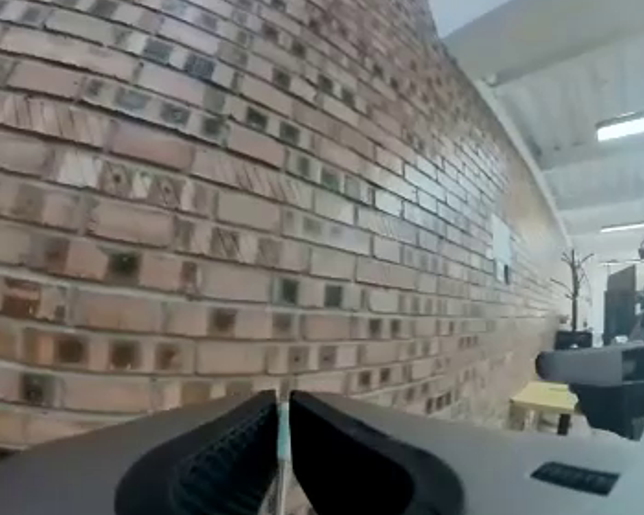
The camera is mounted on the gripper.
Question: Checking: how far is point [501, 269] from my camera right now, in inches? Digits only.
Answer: 49.4

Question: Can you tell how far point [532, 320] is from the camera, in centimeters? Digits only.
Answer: 171.5

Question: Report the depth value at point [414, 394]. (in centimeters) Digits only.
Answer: 72.3

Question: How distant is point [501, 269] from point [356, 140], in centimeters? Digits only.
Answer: 105.9

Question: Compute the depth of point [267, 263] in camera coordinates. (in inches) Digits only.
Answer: 18.3

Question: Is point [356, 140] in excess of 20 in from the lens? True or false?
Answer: True

